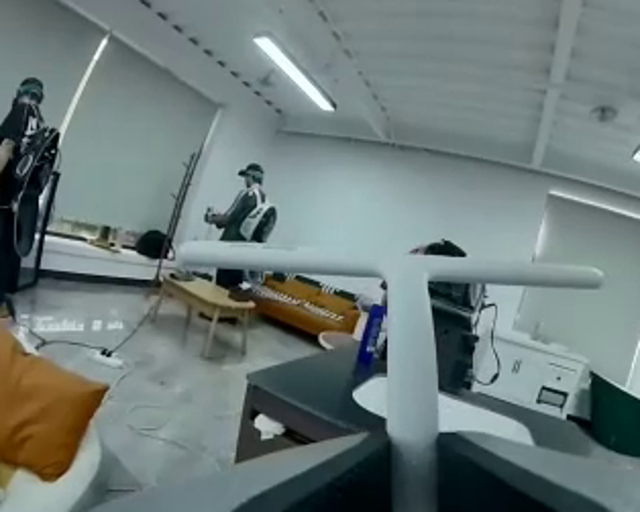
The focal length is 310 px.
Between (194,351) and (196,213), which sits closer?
(194,351)

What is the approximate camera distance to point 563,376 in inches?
84.09

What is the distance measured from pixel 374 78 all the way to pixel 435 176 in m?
1.390

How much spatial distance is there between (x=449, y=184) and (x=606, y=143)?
1830 mm

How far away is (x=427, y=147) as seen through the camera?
3507 mm

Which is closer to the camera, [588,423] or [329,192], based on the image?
[588,423]

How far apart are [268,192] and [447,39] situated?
3.363m

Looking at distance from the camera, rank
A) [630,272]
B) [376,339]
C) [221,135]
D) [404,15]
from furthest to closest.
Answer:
1. [221,135]
2. [630,272]
3. [404,15]
4. [376,339]

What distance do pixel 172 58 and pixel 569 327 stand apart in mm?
5505

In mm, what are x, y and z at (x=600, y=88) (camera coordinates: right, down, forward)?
(1992, -1357, 1549)

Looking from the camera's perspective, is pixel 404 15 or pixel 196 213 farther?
pixel 196 213

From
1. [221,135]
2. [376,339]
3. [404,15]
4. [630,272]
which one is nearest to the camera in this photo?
[376,339]

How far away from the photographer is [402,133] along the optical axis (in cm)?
368.9

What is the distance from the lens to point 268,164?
489.6cm

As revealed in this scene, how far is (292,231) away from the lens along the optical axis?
4492 mm

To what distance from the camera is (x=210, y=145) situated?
164.10 inches

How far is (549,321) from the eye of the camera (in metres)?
2.734

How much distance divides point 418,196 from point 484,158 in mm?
924

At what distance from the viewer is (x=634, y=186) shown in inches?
85.90

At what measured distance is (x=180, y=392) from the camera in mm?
1823

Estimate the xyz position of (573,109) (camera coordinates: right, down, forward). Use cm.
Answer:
(206.1, -134.2, 192.0)

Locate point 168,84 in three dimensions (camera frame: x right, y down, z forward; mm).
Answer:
(-1892, -2019, 3489)

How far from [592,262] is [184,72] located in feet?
17.336
